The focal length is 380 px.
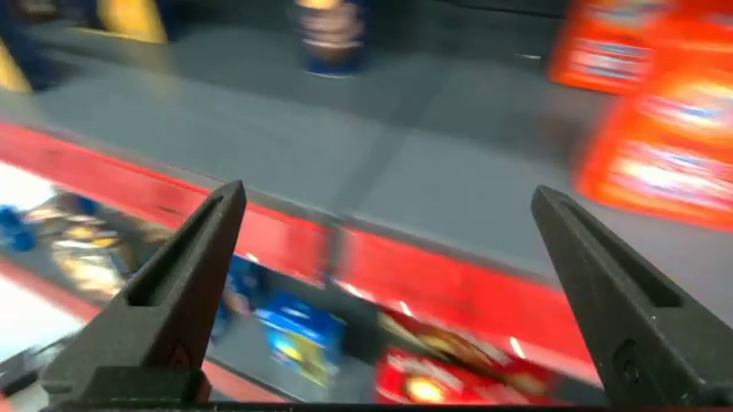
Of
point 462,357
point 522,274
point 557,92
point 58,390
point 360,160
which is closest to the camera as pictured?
point 58,390

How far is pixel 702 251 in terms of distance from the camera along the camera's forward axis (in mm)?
195

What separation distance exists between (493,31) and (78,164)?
40.5 cm

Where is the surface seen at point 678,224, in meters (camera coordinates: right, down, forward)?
(0.176, 0.011, 0.210)

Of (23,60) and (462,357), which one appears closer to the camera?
(23,60)

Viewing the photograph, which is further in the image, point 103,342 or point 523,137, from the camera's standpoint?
point 523,137

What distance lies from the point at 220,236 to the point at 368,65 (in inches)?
12.38

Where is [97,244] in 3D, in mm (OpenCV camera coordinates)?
(-407, 61, 573)

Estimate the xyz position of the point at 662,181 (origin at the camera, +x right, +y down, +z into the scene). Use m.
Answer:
(0.169, -0.013, 0.213)

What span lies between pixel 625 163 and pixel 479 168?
8.2cm

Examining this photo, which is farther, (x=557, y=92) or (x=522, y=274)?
(x=557, y=92)

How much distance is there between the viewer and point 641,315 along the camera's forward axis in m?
0.074

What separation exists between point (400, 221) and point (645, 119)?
14.0 cm

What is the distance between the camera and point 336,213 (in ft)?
0.739

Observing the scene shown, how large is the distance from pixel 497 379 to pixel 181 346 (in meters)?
0.435

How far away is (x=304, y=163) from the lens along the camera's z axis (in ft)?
0.860

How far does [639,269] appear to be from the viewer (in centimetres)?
8.5

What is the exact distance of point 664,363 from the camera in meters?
0.068

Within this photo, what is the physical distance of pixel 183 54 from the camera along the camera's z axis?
1.381 ft

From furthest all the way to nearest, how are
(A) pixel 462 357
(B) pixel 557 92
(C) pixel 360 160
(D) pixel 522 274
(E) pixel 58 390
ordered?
(A) pixel 462 357 → (B) pixel 557 92 → (C) pixel 360 160 → (D) pixel 522 274 → (E) pixel 58 390

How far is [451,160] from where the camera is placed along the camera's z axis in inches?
10.16

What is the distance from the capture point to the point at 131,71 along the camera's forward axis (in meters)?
0.393
